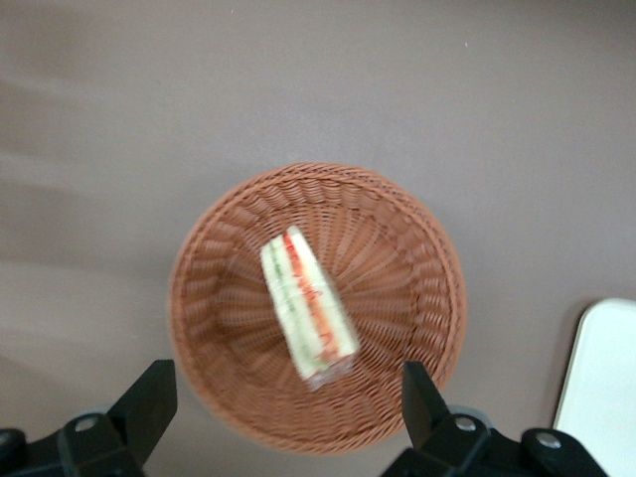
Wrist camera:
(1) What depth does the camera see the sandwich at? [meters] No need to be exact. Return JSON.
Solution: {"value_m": 0.33}
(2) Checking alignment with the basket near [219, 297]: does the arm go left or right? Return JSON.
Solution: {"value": "left"}
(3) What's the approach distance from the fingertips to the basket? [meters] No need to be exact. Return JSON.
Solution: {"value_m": 0.25}
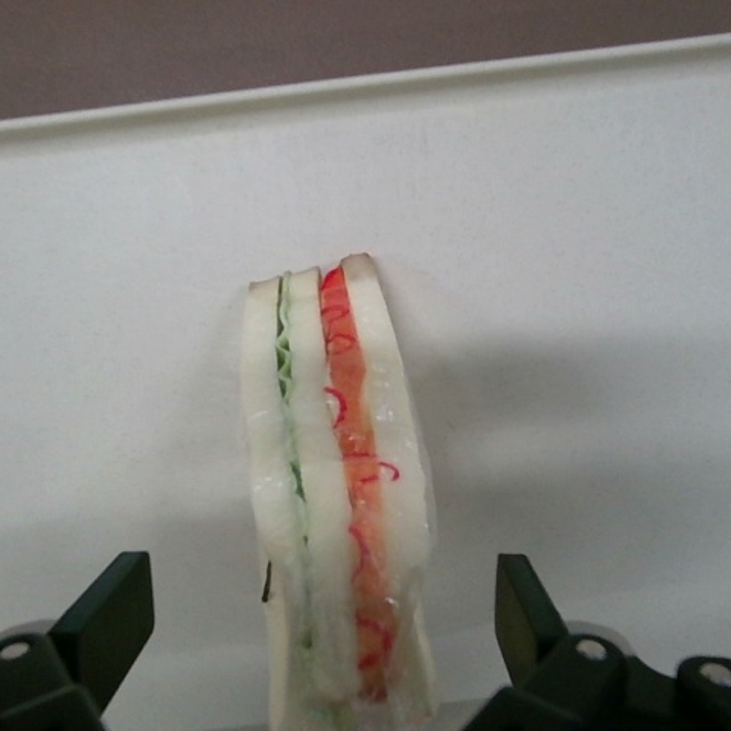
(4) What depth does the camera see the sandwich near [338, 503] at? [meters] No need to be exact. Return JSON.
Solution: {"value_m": 0.16}
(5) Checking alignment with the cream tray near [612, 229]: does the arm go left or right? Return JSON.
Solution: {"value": "right"}
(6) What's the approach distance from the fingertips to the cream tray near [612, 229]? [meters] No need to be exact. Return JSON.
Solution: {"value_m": 0.07}
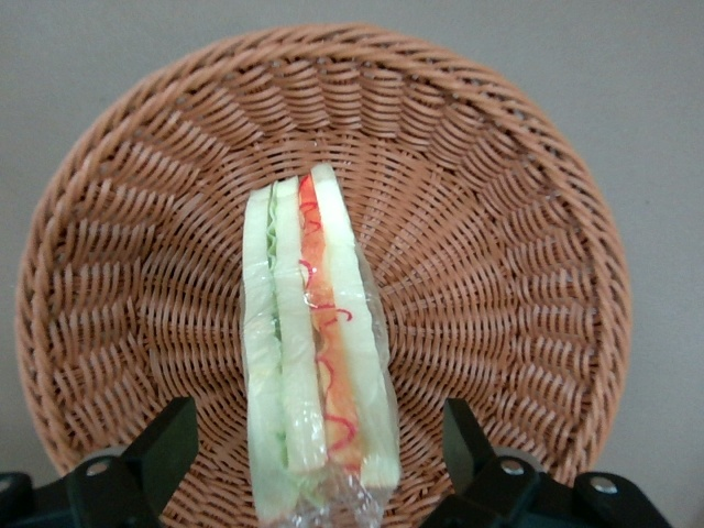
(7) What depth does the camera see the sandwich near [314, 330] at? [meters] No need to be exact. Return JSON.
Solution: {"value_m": 0.15}
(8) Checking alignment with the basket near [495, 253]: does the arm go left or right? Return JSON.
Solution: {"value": "right"}
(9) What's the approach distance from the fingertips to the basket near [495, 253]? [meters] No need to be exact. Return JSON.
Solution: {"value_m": 0.09}
